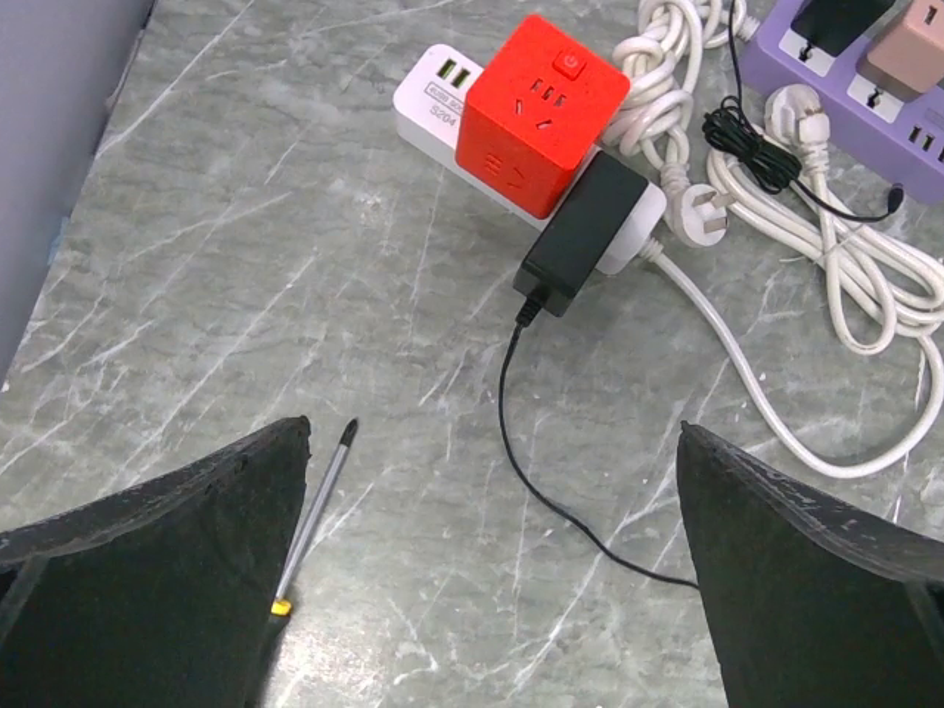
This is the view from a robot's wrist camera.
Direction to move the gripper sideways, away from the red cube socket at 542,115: left.
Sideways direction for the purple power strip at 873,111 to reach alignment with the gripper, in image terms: left.
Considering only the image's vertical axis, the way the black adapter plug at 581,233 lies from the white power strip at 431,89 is down.
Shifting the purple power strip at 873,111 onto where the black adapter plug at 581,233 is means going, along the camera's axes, 18 cm to the left, 9 cm down and 8 cm back.
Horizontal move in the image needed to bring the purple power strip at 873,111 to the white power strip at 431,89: left.
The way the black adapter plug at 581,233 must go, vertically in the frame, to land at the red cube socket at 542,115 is up.
